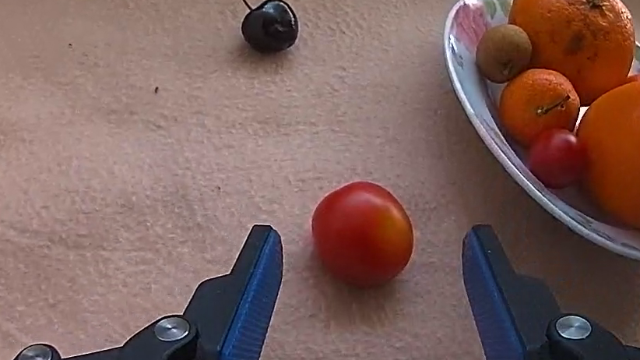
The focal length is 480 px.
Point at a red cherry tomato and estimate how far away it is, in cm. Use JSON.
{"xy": [363, 234], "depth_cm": 14.0}
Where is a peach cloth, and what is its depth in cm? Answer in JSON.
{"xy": [32, 141], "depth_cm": 14.5}
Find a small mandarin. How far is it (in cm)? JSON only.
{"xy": [538, 107], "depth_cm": 19.9}
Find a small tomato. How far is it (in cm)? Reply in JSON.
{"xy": [557, 157], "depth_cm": 18.4}
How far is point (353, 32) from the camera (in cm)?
24.2
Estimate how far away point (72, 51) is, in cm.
17.8
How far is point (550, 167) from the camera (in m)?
0.18
